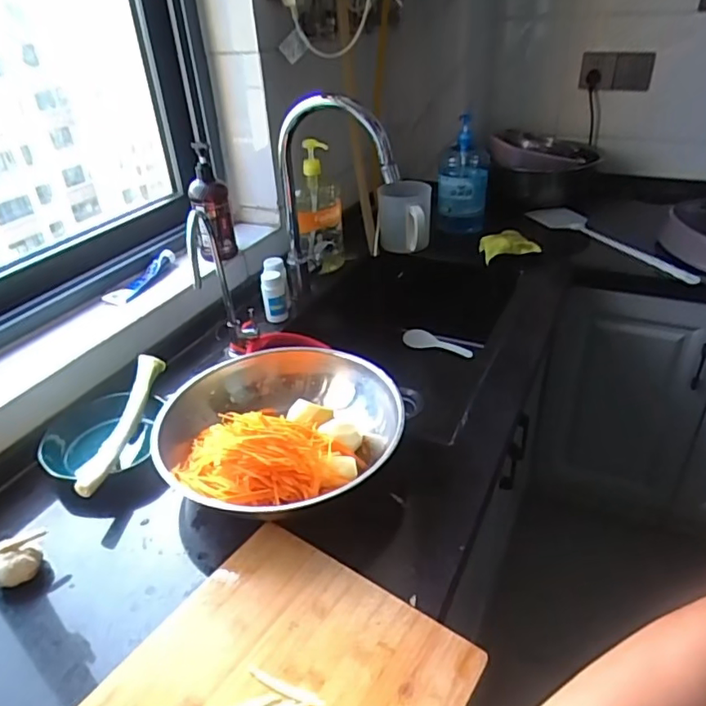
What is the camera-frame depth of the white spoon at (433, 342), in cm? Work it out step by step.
Edges: (402, 338), (472, 351)
Physical size parallel to the image plane ≈ 17.0 cm
Size in the image = sqrt((472 - 402)^2 + (351 - 338)^2) = 71 px
Focal length ≈ 560 px
Depth = focal length * physical size / size in the image = 560 * 17.0 / 71 = 134.1 cm
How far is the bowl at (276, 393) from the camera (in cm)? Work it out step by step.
Edges: (158, 471), (398, 388)
Physical size parallel to the image plane ≈ 32.8 cm
Size in the image = sqrt((398 - 158)^2 + (471 - 388)^2) = 254 px
Depth = focal length * physical size / size in the image = 560 * 32.8 / 254 = 72.3 cm
